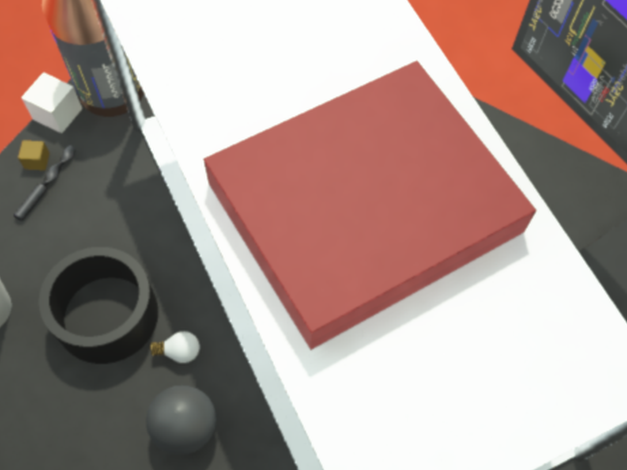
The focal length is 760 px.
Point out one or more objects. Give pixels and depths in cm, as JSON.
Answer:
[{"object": "box", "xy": [366, 200], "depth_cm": 50.6}, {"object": "bottle", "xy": [82, 30], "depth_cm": 69.0}, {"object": "cube", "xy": [34, 155], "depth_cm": 75.3}]

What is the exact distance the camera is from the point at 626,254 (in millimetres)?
726

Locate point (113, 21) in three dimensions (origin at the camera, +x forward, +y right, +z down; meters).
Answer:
(0.616, -0.158, -0.169)

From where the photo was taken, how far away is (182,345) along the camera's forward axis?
659mm

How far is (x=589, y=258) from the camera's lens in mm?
723

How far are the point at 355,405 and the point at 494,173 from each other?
0.183m

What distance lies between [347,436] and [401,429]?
34 mm

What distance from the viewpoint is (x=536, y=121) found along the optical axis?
5.810 ft

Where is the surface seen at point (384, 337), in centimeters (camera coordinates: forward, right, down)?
(49.6, 4.7, 6.8)

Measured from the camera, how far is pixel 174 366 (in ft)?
2.223

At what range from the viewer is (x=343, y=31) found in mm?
616

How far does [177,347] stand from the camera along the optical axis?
659 millimetres

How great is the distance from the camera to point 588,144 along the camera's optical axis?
1.744 metres
